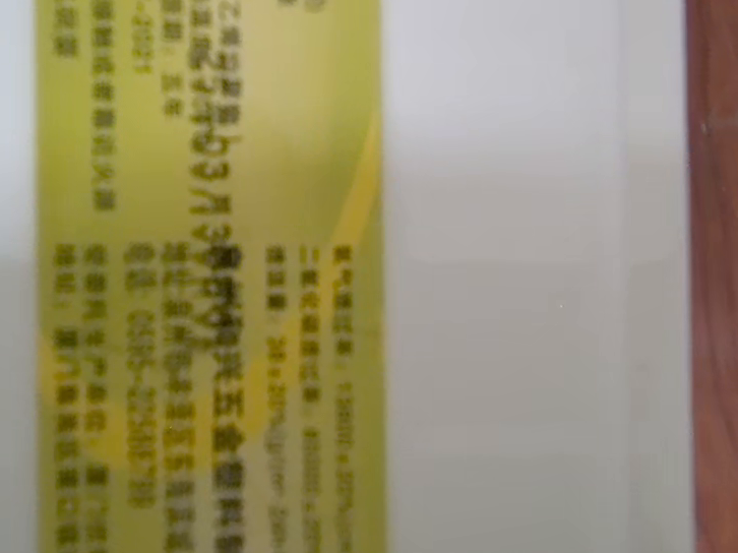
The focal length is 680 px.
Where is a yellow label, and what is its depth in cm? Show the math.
Position in the image: (210, 214)
Edge pixels: (40, 219), (380, 215)
Size in pixels = √((380 - 40)² + (219 - 215)²) = 340 px
Physical size ≈ 3.1 cm
Depth = focal length · physical size / size in pixels = 680 · 3.1 / 340 = 6.2 cm
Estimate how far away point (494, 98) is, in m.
0.066
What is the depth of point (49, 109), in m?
0.062
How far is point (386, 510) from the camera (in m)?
0.067
